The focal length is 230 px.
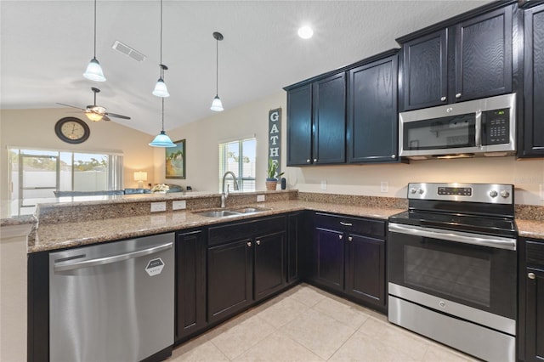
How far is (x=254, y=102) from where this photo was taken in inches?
169

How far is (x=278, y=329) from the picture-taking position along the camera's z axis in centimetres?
196

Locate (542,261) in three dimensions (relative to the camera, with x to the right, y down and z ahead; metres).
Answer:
(1.69, 0.50, 1.44)

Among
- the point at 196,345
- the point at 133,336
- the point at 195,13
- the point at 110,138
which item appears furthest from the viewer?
the point at 110,138

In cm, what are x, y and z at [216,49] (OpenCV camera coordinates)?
(-73, -172, 303)

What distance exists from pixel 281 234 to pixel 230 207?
68 centimetres

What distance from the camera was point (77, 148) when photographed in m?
6.71

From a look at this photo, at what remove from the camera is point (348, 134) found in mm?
2635

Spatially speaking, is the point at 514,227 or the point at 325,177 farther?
the point at 325,177

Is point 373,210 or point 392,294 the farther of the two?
point 373,210

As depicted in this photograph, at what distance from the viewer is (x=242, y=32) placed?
102 inches

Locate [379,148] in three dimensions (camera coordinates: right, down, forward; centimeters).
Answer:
(111, -34, 239)

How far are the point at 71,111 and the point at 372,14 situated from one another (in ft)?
25.8

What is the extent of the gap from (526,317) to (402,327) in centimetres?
81

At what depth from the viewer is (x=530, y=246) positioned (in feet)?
4.87

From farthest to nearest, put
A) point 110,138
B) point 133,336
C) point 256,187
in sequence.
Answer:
1. point 110,138
2. point 256,187
3. point 133,336

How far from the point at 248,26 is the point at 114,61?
265 centimetres

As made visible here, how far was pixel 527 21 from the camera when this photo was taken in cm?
165

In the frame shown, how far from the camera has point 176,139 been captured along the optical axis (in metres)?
7.04

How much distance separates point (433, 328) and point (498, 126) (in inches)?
64.3

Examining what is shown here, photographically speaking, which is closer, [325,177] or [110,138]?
[325,177]

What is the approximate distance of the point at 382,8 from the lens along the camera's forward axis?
1994 mm

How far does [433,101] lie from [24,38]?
15.7ft
